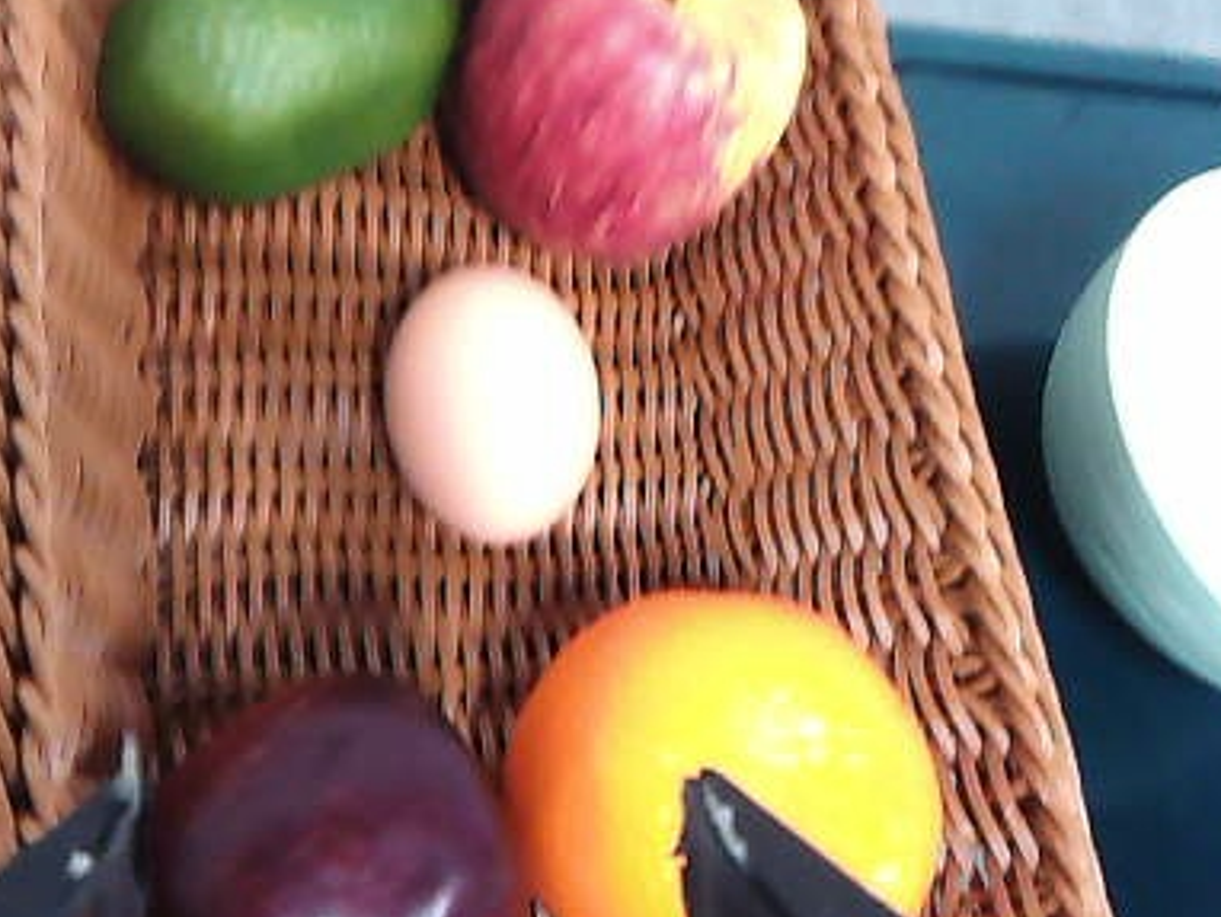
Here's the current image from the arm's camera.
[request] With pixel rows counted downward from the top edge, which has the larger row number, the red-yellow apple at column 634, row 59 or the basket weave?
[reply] The basket weave.
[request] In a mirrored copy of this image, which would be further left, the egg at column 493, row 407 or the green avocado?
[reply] The egg.
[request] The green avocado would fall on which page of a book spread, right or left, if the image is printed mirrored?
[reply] Right.
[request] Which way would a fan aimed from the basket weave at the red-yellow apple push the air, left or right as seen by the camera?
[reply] Right.
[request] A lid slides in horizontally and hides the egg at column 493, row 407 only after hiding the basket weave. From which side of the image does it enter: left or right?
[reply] Left.
